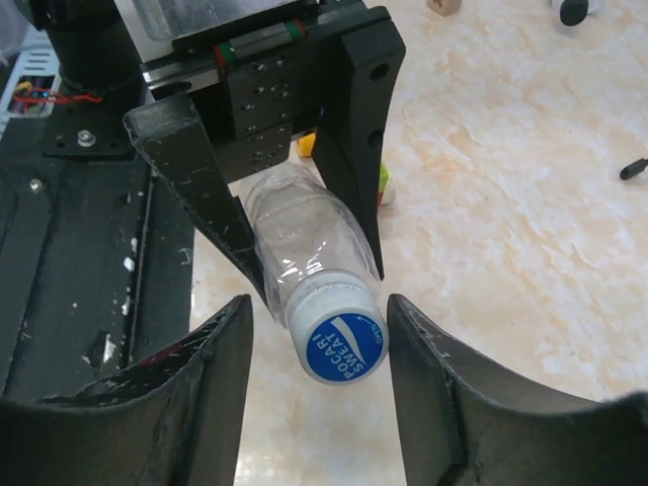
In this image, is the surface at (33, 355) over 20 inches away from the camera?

No.

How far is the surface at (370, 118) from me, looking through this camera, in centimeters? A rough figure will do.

17

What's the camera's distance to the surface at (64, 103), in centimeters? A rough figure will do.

37

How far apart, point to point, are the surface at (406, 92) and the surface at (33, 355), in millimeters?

388

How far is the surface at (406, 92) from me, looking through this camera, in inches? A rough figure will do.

18

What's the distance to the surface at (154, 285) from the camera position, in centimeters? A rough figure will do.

31

